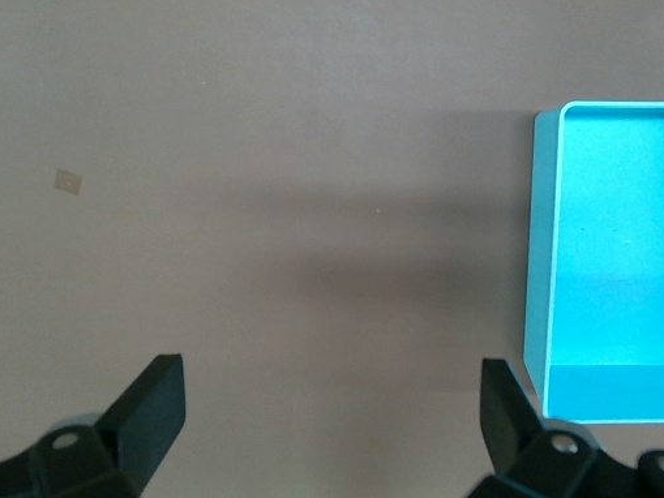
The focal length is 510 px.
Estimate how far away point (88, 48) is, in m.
0.550
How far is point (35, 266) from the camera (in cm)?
58.6
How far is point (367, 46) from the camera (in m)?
0.549
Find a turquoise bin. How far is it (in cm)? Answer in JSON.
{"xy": [656, 322], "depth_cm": 59.1}
